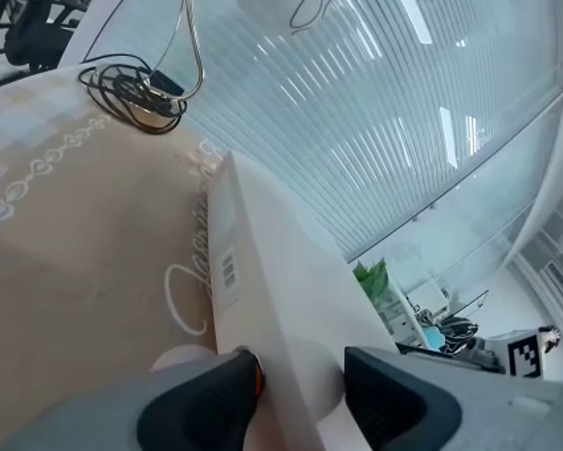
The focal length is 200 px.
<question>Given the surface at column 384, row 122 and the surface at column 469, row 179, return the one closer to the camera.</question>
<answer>surface at column 384, row 122</answer>
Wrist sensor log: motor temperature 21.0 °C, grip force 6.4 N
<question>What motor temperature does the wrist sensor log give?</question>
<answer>21.0 °C</answer>
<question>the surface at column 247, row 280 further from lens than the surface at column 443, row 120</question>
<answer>No.</answer>
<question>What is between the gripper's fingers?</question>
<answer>A white box</answer>
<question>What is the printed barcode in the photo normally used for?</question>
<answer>It is scanned to identify a product.</answer>
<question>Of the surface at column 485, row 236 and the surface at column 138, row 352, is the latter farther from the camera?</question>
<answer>No.</answer>
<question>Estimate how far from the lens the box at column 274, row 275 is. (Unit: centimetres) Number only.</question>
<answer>10.7</answer>
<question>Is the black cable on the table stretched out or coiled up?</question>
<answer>The black cable is coiled up in a loose bundle.</answer>
